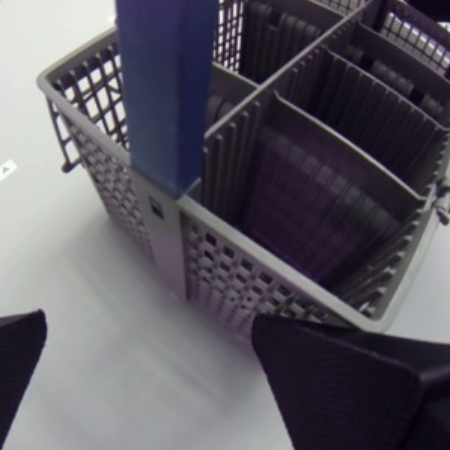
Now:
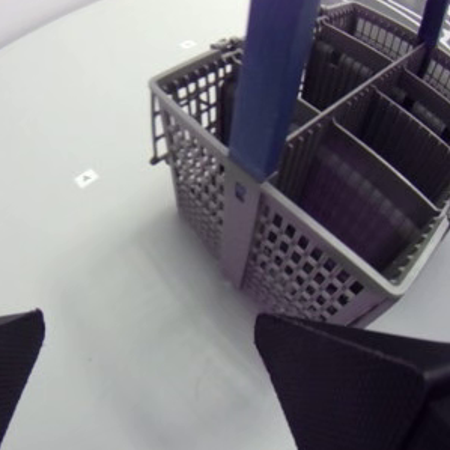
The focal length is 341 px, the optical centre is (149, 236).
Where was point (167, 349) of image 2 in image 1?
[110, 373]
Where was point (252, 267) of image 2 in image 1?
[193, 281]
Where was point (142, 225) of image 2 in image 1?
[76, 231]
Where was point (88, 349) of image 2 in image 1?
hidden
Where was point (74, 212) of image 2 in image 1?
[5, 221]
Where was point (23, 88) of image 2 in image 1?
out of view
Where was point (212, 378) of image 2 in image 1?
[162, 403]
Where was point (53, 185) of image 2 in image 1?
out of view
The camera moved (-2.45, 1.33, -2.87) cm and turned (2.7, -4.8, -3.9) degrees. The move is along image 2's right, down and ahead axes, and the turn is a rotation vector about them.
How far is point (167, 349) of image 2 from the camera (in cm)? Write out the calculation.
Same point in image 1: (110, 373)
Lens distortion: too large to triangulate
Depth by eye ≈ 21.0 cm
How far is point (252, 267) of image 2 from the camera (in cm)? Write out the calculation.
Same point in image 1: (193, 281)
Lens distortion: small
Without the rotation = (193, 281) rotated by (-2.7, 4.8, 3.9) degrees = (219, 302)
Shift in y = 302 - 267 = 35 px
Pixels from centre = 302 - 236 = 66 px
Depth = (focal length * move down - pixels from centre * move ahead) / shift = (341 * 1.33 - 66 * (-2.87)) / 35 = (453.53 - (-189.42)) / 35 = 642.95 / 35 = 18.4 cm
